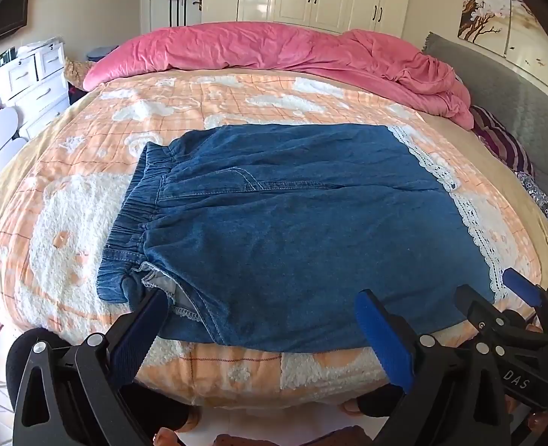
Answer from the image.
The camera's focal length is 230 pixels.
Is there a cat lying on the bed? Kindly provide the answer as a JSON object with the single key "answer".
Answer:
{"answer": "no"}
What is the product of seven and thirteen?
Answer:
The product of seven and thirteen is ninety-one.
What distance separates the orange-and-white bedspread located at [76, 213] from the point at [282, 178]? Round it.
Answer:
Somewhere around 25cm.
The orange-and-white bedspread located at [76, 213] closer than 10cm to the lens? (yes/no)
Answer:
no
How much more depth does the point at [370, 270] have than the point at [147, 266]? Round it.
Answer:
The gap is 4cm.
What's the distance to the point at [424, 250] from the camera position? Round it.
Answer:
Maybe 23cm.
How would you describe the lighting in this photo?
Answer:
The scene is brightly and fairly evenly lit.
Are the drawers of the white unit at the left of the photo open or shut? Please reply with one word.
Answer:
Shut
